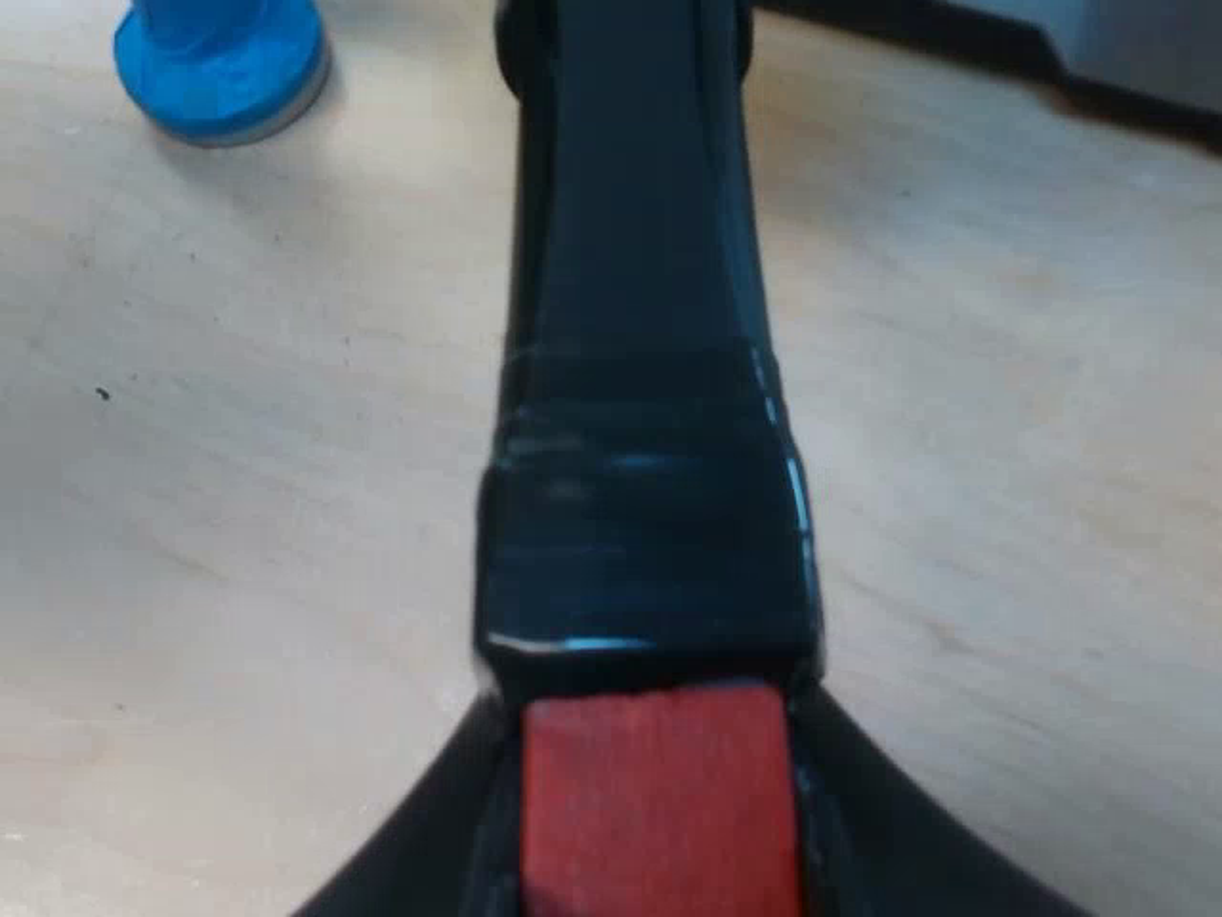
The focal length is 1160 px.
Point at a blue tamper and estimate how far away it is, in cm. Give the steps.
Pixel: (220, 67)
Opposite edges: (117, 73), (327, 73)
Size in the image = 327 - 117 = 210 px
Physical size ≈ 4.9 cm
Depth = focal length * physical size / size in the image = 1160 * 4.9 / 210 = 27.1 cm
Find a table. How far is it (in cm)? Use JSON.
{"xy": [249, 497], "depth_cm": 25.6}
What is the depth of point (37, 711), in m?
0.24
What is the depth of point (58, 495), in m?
0.26
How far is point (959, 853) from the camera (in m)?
0.07
